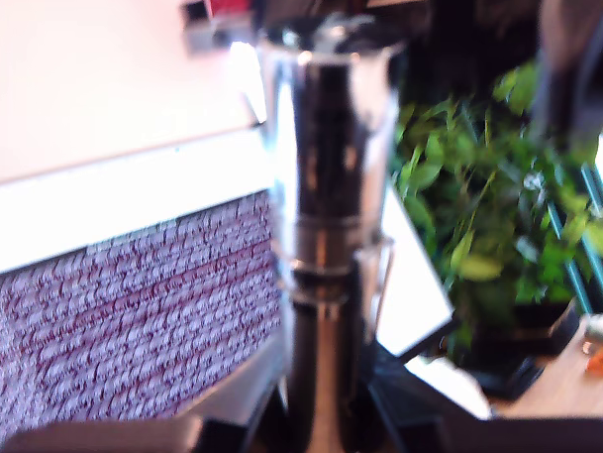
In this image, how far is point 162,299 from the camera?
0.43 metres

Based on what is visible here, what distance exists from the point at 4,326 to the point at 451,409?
40.1 centimetres

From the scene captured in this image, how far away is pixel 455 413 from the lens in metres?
0.07

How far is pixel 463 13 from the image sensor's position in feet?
0.43

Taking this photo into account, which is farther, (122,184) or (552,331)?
(552,331)

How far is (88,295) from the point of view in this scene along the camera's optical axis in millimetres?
407

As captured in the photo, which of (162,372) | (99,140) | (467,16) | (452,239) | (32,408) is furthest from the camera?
(452,239)

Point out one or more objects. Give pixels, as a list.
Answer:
- metallic laser pointer (323, 237)

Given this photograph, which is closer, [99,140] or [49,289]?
[49,289]

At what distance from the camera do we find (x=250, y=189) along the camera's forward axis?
1.679ft

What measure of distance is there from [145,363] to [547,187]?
2.065ft

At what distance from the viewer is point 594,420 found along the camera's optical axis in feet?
0.18

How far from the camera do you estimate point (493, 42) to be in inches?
5.22

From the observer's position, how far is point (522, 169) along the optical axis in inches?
28.01

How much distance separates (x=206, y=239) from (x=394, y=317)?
0.793 ft

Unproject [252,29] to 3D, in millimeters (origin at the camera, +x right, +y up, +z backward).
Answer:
(-16, 67, -154)

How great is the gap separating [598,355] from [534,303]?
6.56 inches

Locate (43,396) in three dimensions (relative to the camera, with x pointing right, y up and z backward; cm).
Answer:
(-21.0, -13.8, -36.7)
